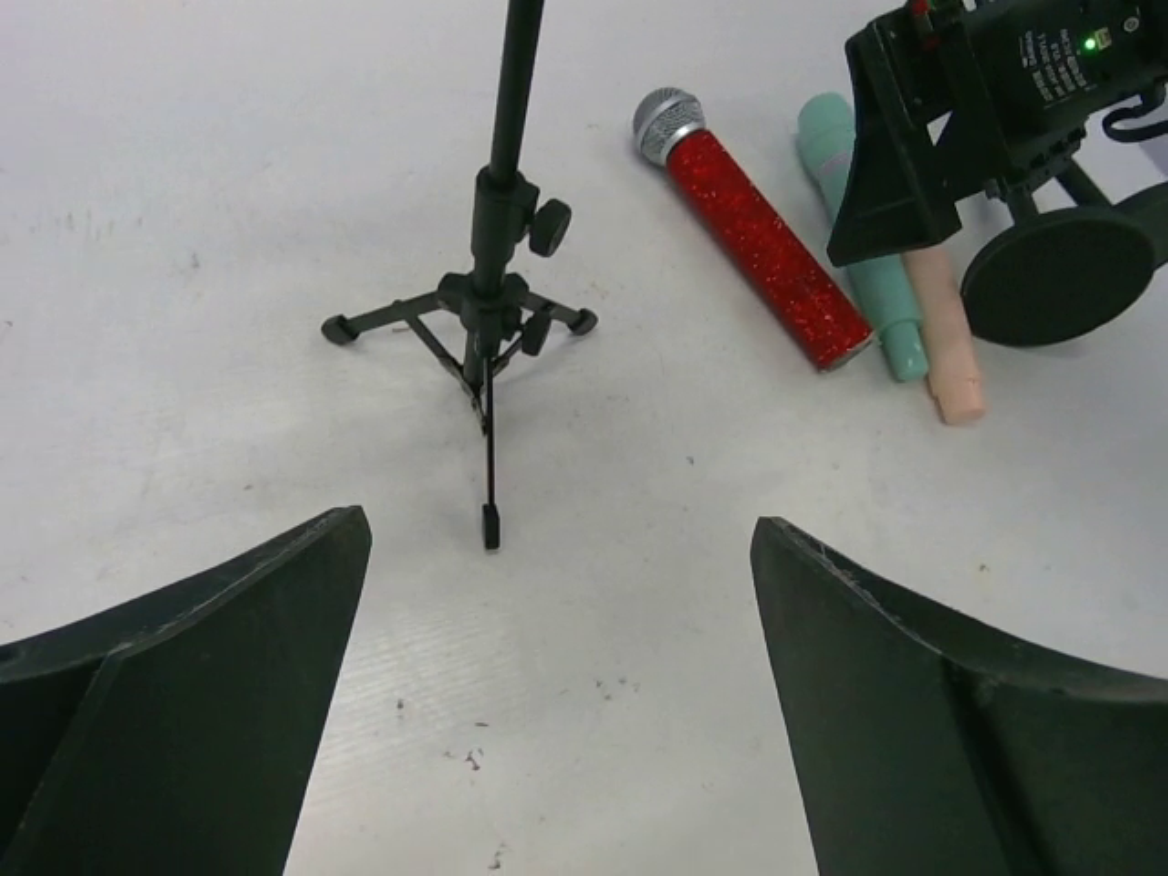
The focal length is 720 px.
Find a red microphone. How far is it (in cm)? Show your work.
Location: (676, 141)
Edge pixels: (646, 97), (847, 359)
Span in pixels = √((847 − 646)² + (359 − 97)²) = 330 px
Actual span ≈ 22.6 cm
Depth = focal length × actual span ÷ span in pixels = 720 × 22.6 ÷ 330 = 49.3 cm
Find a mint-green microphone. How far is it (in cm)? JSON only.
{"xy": [882, 287], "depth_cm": 47.7}
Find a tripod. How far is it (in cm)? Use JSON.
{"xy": [500, 311], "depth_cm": 32.2}
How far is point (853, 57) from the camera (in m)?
0.321
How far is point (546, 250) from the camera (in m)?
0.275
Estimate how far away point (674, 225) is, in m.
0.499
